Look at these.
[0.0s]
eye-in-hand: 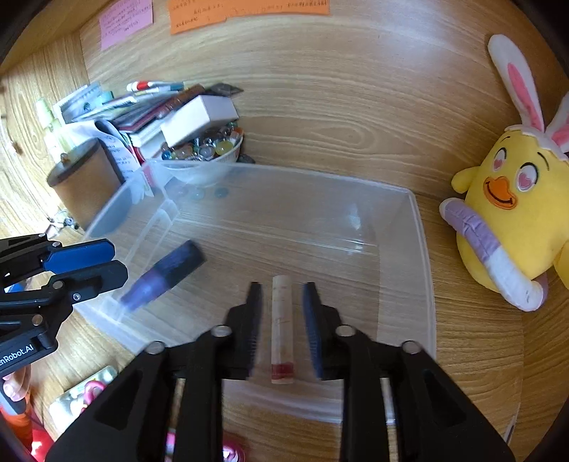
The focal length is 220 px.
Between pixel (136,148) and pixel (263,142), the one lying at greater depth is pixel (263,142).
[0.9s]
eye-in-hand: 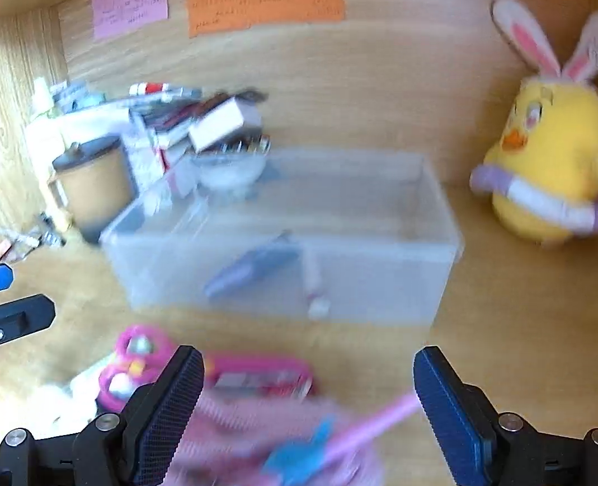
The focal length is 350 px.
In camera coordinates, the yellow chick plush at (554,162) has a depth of 245 mm.
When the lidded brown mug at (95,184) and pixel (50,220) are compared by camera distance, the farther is pixel (50,220).
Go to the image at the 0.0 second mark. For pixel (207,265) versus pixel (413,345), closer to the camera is pixel (413,345).
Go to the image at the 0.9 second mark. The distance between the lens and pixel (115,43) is 421 mm.
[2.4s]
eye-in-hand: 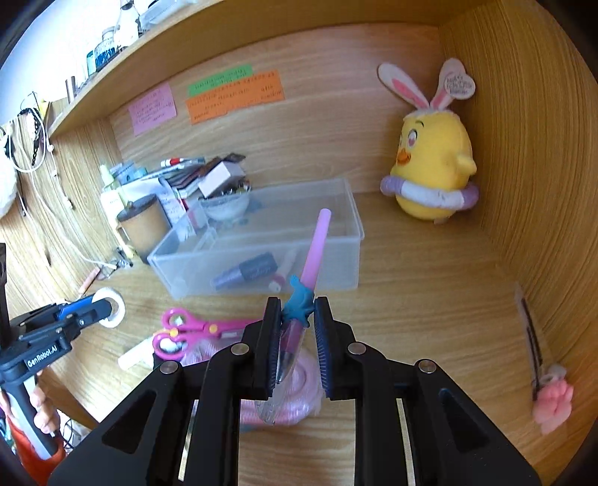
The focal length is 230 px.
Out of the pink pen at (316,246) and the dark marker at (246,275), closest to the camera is the pink pen.
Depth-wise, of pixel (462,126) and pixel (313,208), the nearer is pixel (462,126).
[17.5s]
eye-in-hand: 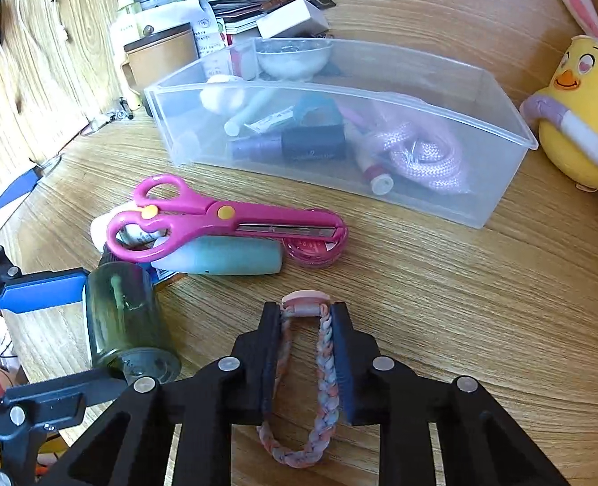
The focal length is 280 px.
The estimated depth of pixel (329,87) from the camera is 128 mm.
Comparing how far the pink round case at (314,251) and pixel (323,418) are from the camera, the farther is the pink round case at (314,251).
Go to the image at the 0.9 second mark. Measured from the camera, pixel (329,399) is 201 mm away.
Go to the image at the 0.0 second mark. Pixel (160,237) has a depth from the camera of 227 mm.
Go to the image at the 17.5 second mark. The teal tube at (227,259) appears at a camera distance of 137 mm.
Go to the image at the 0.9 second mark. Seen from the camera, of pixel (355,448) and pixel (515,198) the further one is pixel (515,198).
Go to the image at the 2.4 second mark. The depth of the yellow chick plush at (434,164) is 254 mm.
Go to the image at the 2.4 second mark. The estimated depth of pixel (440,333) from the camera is 182 mm.
